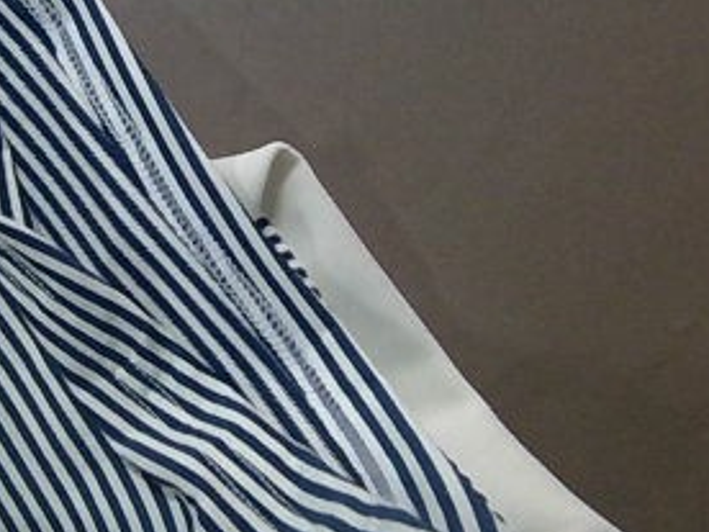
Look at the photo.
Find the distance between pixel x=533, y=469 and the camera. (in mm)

approximately 320 mm

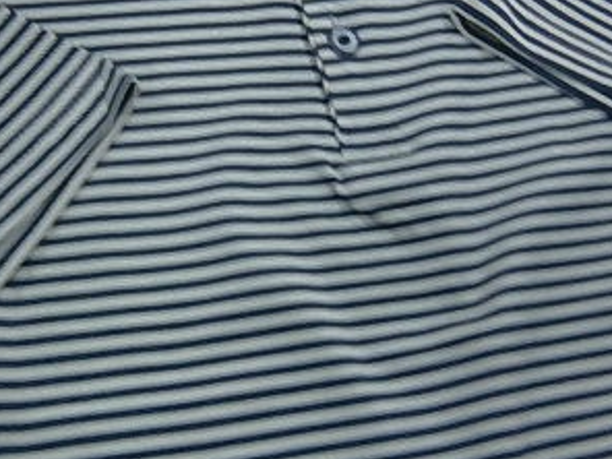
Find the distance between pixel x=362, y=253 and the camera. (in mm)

approximately 317 mm

